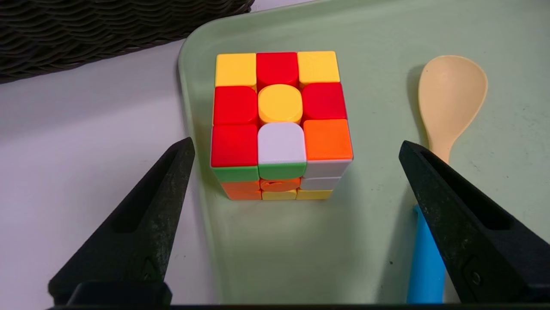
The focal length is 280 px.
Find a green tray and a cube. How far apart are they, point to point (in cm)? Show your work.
Green tray: at (316, 252), depth ≈ 14.6 cm
Cube: at (281, 151), depth ≈ 10.7 cm
Offset in the image plane ≈ 5.6 cm
Depth offset = 14.6 - 10.7 = 3.9 cm
Straight-line distance = √(offset in the image plane² + depth offset²) = √(5.6² + 3.9²) = 6.8 cm
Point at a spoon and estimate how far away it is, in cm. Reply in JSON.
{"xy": [453, 78], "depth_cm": 17.8}
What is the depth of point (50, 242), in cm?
15.0
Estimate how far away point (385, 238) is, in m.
0.149
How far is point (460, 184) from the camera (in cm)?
9.1
